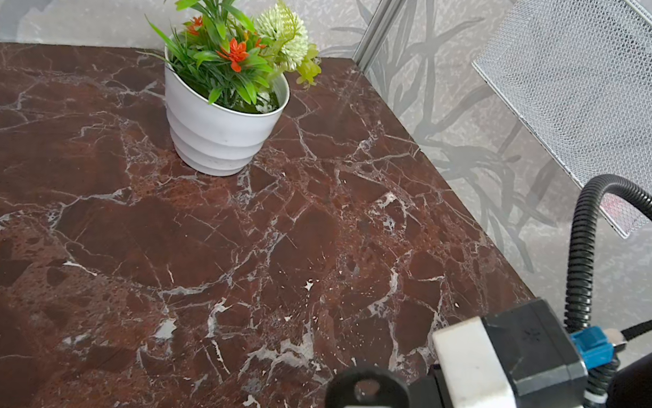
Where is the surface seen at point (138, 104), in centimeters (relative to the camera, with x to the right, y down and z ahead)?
(-23.2, -11.5, 49.6)

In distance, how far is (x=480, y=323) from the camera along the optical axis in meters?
0.123

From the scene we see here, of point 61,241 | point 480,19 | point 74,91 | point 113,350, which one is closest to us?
point 113,350

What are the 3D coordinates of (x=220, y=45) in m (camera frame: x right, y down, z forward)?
(-0.096, -0.137, 0.364)

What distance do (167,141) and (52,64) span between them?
147 mm

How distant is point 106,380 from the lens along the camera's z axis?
1.007 feet

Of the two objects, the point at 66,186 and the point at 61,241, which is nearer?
the point at 61,241

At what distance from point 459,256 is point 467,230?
2.94 inches

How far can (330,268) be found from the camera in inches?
18.42

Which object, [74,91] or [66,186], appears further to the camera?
[74,91]

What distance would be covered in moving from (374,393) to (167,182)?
0.412 m

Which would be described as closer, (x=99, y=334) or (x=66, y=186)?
(x=99, y=334)

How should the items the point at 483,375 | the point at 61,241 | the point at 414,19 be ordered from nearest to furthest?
the point at 483,375 → the point at 61,241 → the point at 414,19

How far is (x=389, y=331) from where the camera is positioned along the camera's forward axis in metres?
0.446

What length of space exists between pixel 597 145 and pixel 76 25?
0.753 meters

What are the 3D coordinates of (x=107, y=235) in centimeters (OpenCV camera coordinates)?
(-21.2, 3.1, 38.1)

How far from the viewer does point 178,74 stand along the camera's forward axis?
0.391 m

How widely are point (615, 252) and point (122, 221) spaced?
0.730 meters

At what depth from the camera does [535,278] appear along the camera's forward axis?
670 millimetres

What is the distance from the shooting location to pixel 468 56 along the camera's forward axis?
698 mm

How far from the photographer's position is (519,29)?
57.5 centimetres

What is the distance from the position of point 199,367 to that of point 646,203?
1.172 ft

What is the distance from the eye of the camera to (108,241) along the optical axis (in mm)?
377
